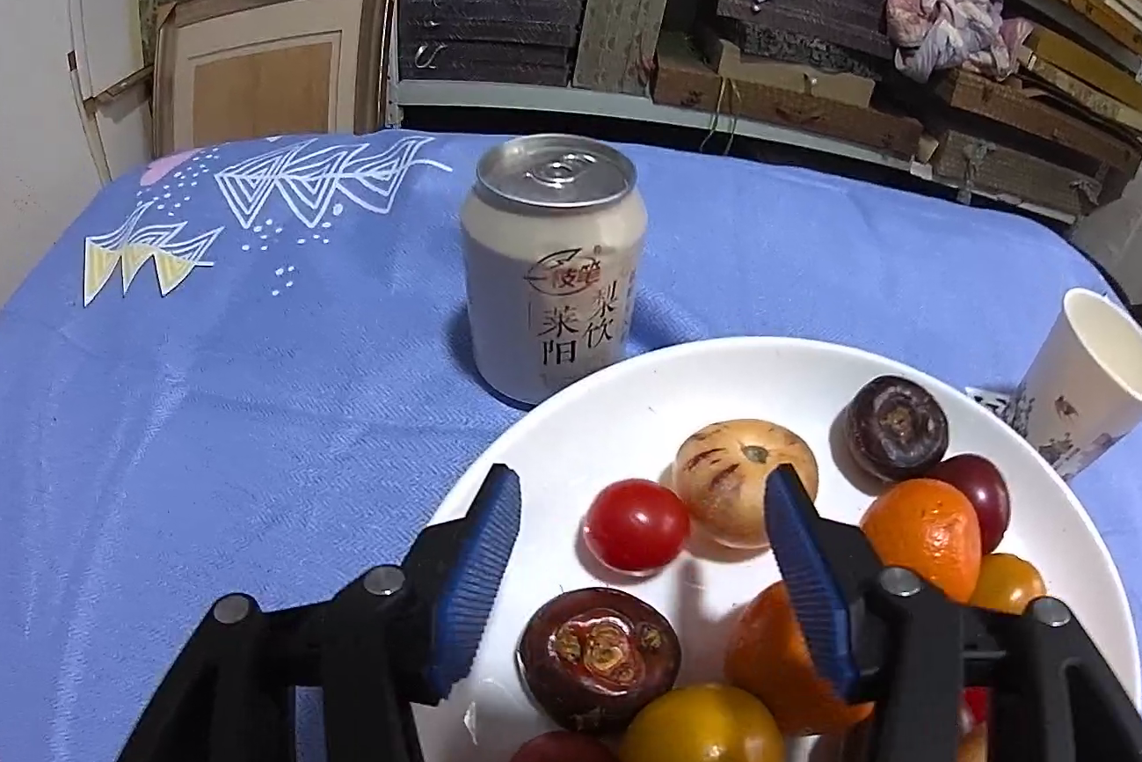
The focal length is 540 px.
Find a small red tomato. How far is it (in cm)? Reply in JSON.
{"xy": [636, 525], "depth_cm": 14.4}
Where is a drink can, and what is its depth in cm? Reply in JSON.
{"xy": [553, 266], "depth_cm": 16.2}
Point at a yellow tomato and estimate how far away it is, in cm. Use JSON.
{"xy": [702, 754], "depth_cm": 8.7}
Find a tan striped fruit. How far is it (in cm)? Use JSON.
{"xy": [729, 477], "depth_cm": 15.0}
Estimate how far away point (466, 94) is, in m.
1.035
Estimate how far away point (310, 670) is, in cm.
6.1
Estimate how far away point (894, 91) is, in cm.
102.7
